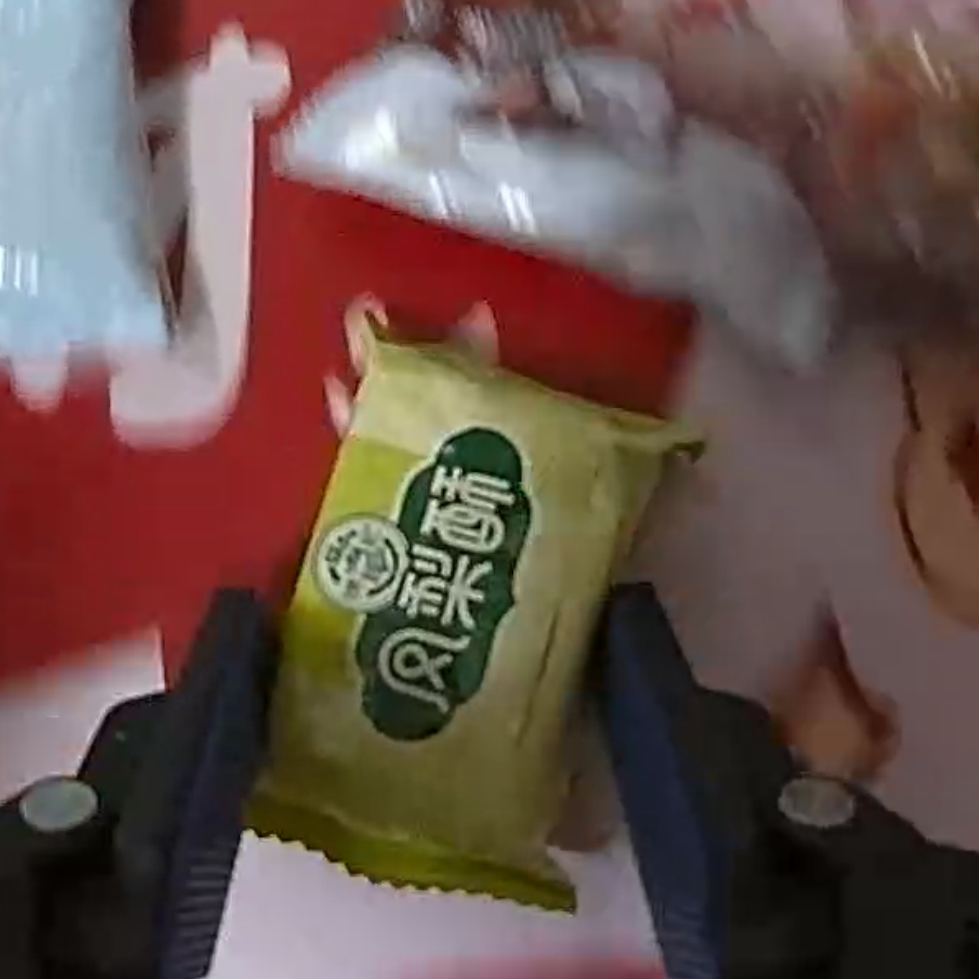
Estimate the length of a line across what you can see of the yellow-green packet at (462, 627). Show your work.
Physical span ≈ 3.5 cm
Endpoints: (296, 582), (584, 660)
Span in the image = √((584 - 296)² + (660 - 582)²) = 298 px
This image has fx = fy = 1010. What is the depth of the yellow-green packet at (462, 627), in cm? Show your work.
Depth = focal length · physical span / span in the image = 1010 · 3.5 / 298 = 11.9 cm
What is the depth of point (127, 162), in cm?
15.0
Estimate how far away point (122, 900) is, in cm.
7.0
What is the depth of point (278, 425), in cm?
14.4
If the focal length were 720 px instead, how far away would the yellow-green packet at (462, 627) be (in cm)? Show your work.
Depth = focal length · physical span / span in the image = 720 · 3.5 / 298 = 8.5 cm
